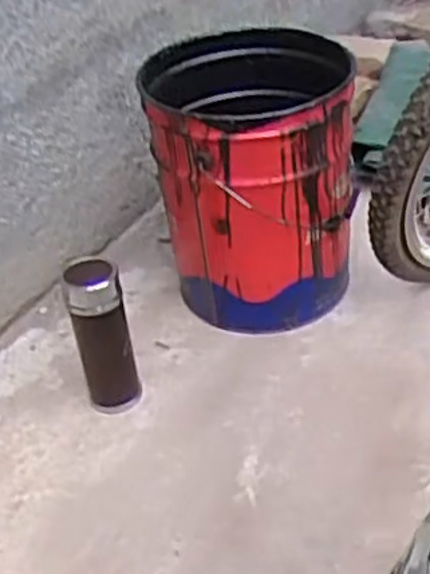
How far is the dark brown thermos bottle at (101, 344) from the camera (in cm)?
104.5
